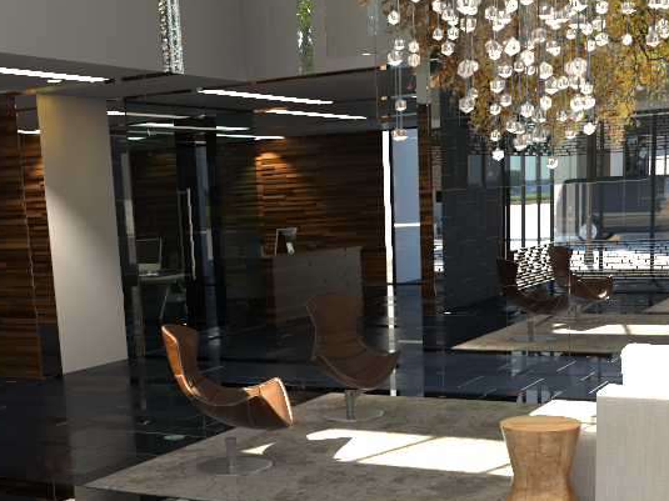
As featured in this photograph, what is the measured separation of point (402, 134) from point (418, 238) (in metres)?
16.9

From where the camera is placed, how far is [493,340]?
994 cm

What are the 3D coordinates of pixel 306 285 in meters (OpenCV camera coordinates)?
(-0.40, 0.52, 15.60)

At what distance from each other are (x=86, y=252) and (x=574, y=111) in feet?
28.9

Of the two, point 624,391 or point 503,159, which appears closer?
point 624,391

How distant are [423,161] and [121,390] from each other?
3.47 m

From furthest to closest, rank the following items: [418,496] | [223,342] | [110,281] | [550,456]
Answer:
[223,342], [110,281], [418,496], [550,456]

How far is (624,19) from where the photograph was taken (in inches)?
330

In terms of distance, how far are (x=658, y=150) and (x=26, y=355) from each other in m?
6.27

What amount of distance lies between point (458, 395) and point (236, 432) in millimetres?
2083

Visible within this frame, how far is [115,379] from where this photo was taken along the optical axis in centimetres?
1053

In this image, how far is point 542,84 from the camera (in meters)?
8.68

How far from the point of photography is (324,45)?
416 inches

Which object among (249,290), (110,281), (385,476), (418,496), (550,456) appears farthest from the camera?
(249,290)

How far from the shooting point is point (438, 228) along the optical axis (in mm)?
10134

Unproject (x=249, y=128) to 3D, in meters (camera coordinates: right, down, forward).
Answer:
(-1.11, -1.54, 14.35)

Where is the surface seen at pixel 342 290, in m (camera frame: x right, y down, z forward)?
(0.11, 0.62, 16.55)

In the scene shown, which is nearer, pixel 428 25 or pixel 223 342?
pixel 428 25

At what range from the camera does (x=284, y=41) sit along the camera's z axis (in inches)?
424

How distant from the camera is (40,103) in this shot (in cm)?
1097

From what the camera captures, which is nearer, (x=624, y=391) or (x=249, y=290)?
(x=624, y=391)

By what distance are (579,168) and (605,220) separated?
40.2 inches

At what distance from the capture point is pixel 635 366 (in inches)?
208
